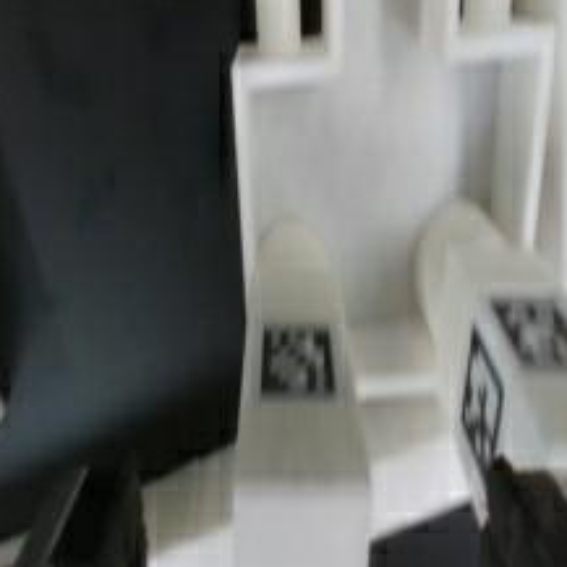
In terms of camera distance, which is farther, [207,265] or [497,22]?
[207,265]

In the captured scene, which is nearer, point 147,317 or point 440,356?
point 440,356

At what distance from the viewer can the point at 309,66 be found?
0.130 meters

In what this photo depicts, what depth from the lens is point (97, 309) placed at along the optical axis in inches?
7.06

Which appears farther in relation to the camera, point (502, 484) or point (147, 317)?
point (147, 317)

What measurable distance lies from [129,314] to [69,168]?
0.041m

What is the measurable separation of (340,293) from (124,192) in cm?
9.3

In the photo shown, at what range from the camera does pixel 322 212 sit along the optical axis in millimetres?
169

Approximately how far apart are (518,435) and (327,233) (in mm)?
87

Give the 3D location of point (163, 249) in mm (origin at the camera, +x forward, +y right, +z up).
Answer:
(173, -50, 8)

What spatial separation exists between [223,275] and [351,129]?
6.3cm

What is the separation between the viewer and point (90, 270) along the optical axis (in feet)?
0.574

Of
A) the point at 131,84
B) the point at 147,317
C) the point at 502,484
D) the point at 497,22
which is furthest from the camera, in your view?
the point at 147,317

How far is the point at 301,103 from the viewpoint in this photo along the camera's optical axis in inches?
6.23

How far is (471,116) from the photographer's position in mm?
161

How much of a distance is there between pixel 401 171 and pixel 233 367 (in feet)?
0.284

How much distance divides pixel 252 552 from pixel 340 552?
20 mm

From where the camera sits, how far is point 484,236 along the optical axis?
0.489ft

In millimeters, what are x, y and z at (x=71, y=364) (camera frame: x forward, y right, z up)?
(185, -94, -20)

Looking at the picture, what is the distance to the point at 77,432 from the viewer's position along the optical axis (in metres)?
0.194

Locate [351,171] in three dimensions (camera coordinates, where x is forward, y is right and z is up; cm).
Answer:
(16.5, 2.7, 2.5)

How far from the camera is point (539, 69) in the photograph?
13.7cm

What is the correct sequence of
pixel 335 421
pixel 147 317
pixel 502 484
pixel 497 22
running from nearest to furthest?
pixel 502 484 → pixel 335 421 → pixel 497 22 → pixel 147 317
